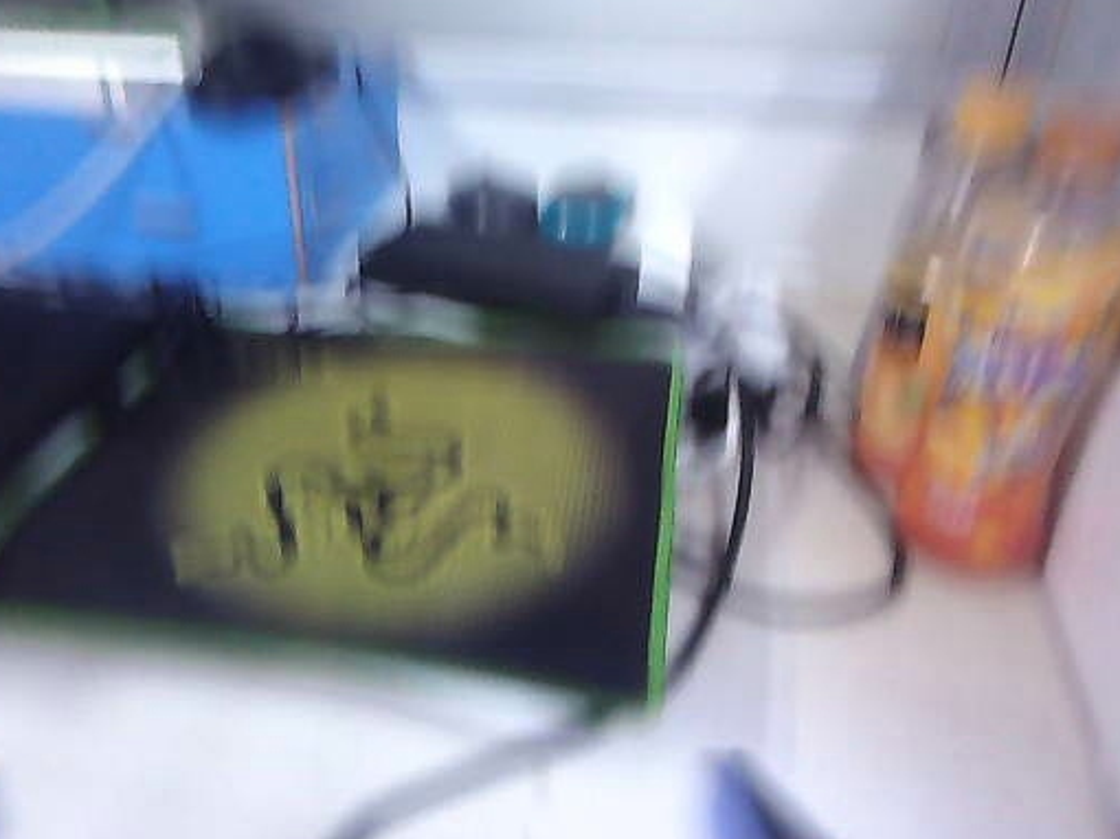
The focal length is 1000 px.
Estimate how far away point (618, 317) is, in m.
0.557
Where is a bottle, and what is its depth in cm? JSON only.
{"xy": [976, 157], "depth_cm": 45.4}
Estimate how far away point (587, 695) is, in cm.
35.3
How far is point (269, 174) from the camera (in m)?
0.579
